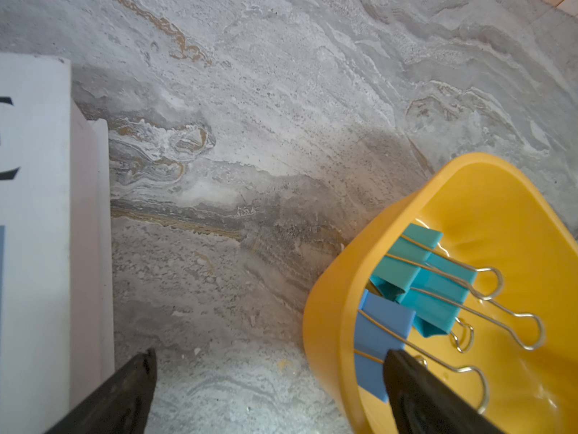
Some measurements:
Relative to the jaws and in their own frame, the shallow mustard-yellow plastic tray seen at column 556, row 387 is twenty-one centimetres to the right, nine centimetres down and four centimetres forward.
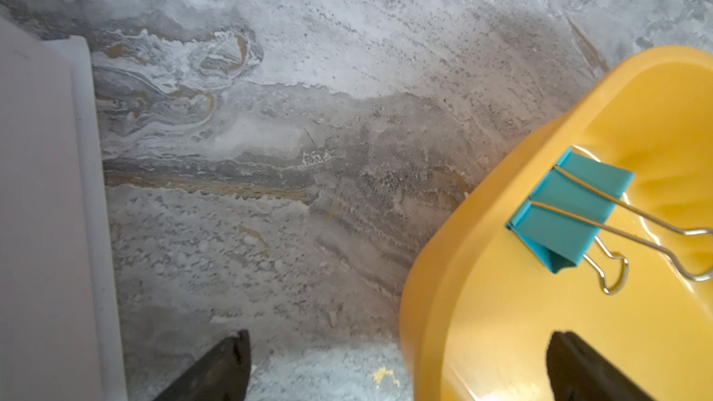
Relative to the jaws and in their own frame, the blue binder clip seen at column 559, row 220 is seven centimetres to the right, one centimetre up and five centimetres forward.
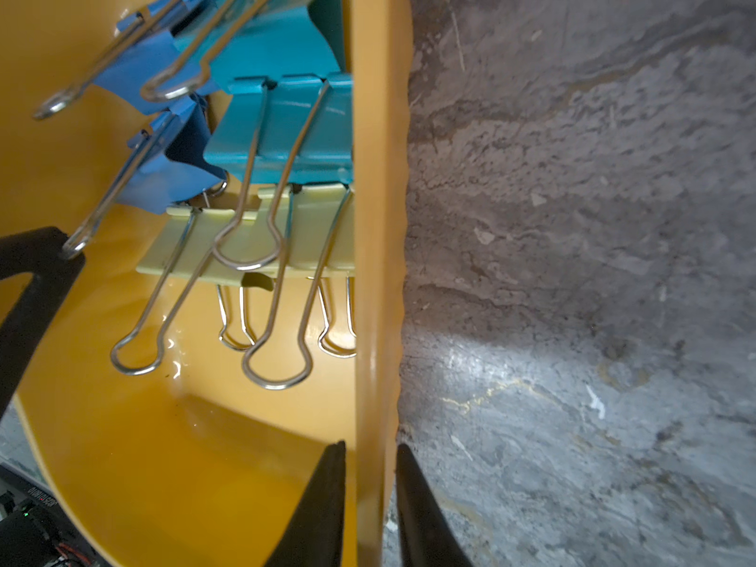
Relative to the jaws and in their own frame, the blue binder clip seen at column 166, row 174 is nine centimetres to the left, six centimetres up and eight centimetres forward.
